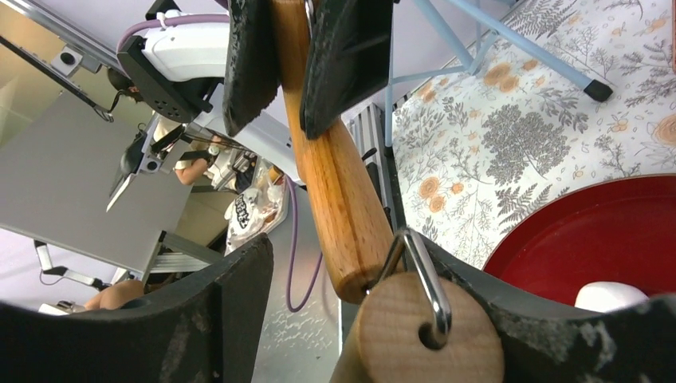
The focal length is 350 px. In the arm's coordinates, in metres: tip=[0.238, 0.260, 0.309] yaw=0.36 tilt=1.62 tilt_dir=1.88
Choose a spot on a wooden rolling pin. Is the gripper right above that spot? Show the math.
Wooden rolling pin: pixel (351, 219)
Going straight down, the gripper lands at: (589, 379)
Gap right in the image ≈ 0.028 m (as if seen from straight overhead; perspective puts the point's pixel left of the landing spot)
Gap up in the image ≈ -0.018 m (as if seen from straight overhead; perspective puts the point's pixel above the landing spot)
Image right, in the arm's axes = (cos(yaw), sin(yaw)) = (cos(0.36), sin(0.36)) = (0.936, 0.352)
Image up, in the arm's axes = (-sin(yaw), cos(yaw)) = (-0.352, 0.936)
Move = gap right · image right + gap up · image up = 0.028 · (0.936, 0.352) + (-0.018) · (-0.352, 0.936) = (0.033, -0.007) m
New position = tip + move = (0.238, 0.260) + (0.033, -0.007) = (0.271, 0.253) m
Distance to move = √(0.033² + (-0.007)²) = 0.034 m
Lined up (within 0.02 m)? 0.034 ≥ 0.02, so no
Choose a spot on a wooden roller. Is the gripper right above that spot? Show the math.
Wooden roller: pixel (386, 355)
Going straight down, the gripper lands at: (589, 379)
Gap right in the image ≈ 0.047 m (as if seen from straight overhead; perspective puts the point's pixel left of the landing spot)
Gap up in the image ≈ -0.068 m (as if seen from straight overhead; perspective puts the point's pixel above the landing spot)
Image right, in the arm's axes = (cos(yaw), sin(yaw)) = (cos(0.36), sin(0.36)) = (0.936, 0.352)
Image up, in the arm's axes = (-sin(yaw), cos(yaw)) = (-0.352, 0.936)
Move = gap right · image right + gap up · image up = 0.047 · (0.936, 0.352) + (-0.068) · (-0.352, 0.936) = (0.068, -0.047) m
New position = tip + move = (0.238, 0.260) + (0.068, -0.047) = (0.306, 0.213) m
Distance to move = √(0.068² + (-0.047)²) = 0.083 m
Lined up (within 0.02 m)? 0.083 ≥ 0.02, so no
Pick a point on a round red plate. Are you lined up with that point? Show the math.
Round red plate: pixel (599, 237)
Going straight down, the gripper lands at: (589, 379)
Gap right in the image ≈ 0.065 m
Gap up in the image ≈ 0.116 m
Image right, in the arm's axes = (cos(yaw), sin(yaw)) = (cos(0.36), sin(0.36)) = (0.936, 0.352)
Image up, in the arm's axes = (-sin(yaw), cos(yaw)) = (-0.352, 0.936)
Move = gap right · image right + gap up · image up = 0.065 · (0.936, 0.352) + 0.116 · (-0.352, 0.936) = (0.020, 0.131) m
New position = tip + move = (0.238, 0.260) + (0.020, 0.131) = (0.258, 0.391) m
Distance to move = √(0.020² + 0.131²) = 0.133 m
Lined up (within 0.02 m)? 0.133 ≥ 0.02, so no
